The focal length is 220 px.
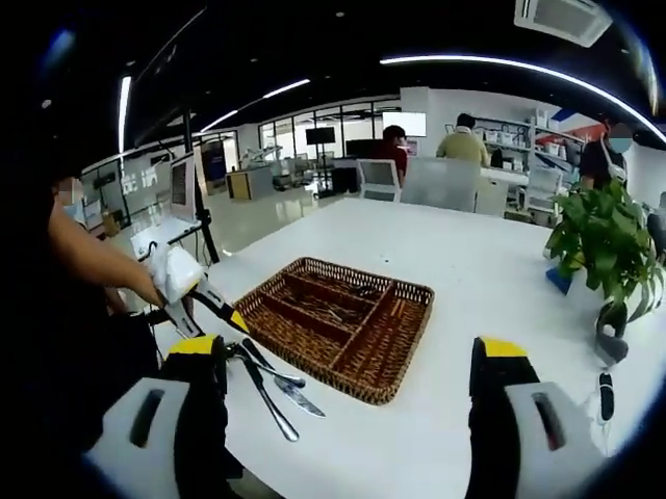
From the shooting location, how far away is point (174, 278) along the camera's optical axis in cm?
21.3

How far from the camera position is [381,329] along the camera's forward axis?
39.6 centimetres

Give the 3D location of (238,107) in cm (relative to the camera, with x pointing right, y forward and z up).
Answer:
(-268.7, 432.3, 346.7)

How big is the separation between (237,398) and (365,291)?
0.353m

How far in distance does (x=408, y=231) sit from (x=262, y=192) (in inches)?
196.78

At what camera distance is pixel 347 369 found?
1.037ft

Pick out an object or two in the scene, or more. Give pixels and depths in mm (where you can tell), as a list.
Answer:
- potted plant [609, 234]
- loose utensils [273, 379]: 300 mm
- basket [408, 309]: 439 mm

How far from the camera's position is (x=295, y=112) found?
5.359 metres

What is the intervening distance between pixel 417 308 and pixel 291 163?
582.4 cm

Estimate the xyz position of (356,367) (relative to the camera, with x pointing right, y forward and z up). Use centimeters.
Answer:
(2.0, 32.1, -20.5)

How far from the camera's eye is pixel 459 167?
43.26 inches

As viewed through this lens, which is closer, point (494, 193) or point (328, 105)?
point (494, 193)

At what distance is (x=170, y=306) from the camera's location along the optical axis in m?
0.228

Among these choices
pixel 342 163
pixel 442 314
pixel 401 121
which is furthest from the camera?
pixel 342 163

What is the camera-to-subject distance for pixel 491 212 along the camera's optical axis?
2.475 m

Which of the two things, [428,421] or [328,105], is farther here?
[328,105]

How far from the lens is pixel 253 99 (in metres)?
4.107

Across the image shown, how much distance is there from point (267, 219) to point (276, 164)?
97.05 inches
